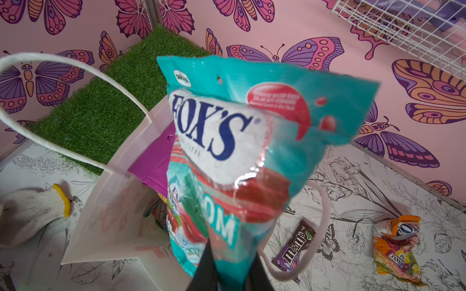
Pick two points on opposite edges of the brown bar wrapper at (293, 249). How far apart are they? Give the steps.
Real size ≈ 11.5 cm
Edges: (280, 268), (310, 226)
Size in the image = sqrt((310 - 280)^2 + (268 - 226)^2) = 52 px
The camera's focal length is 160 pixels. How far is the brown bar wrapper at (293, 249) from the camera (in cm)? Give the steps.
Depth = focal length * real size / size in the image = 160 * 11.5 / 52 = 35.4 cm
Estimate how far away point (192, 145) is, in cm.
8.1
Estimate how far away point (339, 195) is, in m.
0.457
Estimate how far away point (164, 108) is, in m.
0.206
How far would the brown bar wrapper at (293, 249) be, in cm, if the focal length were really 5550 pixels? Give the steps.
Depth = focal length * real size / size in the image = 5550 * 11.5 / 52 = 1227.4 cm
